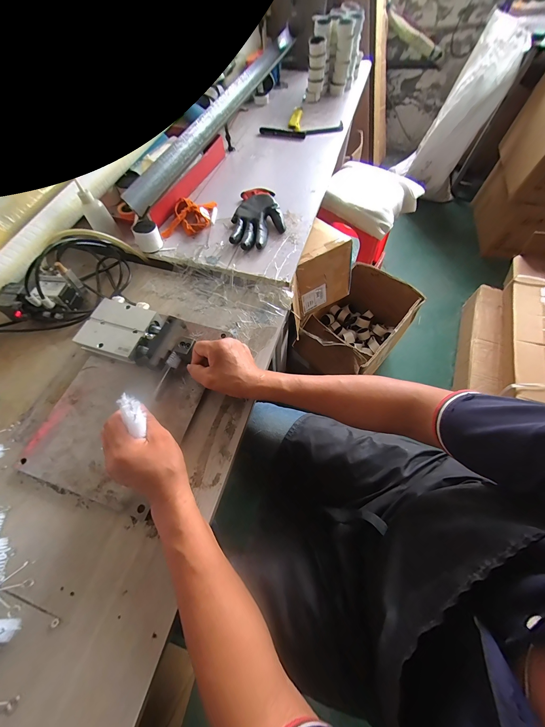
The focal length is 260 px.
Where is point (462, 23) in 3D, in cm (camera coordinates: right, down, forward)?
(117.7, -209.9, 159.0)

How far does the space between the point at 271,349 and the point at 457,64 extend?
2.478m

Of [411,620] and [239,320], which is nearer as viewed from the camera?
[411,620]

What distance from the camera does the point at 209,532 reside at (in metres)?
0.332

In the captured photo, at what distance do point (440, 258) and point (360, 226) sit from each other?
0.650 m

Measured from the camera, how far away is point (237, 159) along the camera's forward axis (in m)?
0.760

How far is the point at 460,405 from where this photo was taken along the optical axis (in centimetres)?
30.0

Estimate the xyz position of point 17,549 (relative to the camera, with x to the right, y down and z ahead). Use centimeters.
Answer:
(-34.2, 25.0, 34.5)

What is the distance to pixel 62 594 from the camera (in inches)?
12.76

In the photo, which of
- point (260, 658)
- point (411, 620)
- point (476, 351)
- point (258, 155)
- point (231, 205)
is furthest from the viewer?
point (476, 351)

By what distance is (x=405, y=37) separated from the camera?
1661mm

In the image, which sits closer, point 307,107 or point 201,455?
point 201,455

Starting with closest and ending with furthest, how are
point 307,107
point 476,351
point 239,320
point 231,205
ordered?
point 239,320, point 231,205, point 307,107, point 476,351

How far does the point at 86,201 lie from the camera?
0.518m

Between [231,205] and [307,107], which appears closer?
[231,205]

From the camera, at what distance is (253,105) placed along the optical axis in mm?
911

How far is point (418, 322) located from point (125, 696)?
1556 millimetres

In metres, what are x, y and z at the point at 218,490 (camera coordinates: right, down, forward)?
(-0.078, 0.183, 0.371)

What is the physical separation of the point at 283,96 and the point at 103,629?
1.477 meters

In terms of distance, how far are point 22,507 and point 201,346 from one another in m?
0.342

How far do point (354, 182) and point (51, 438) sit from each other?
1409 millimetres

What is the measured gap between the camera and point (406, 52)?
5.721 feet

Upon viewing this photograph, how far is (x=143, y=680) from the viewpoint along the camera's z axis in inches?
11.34
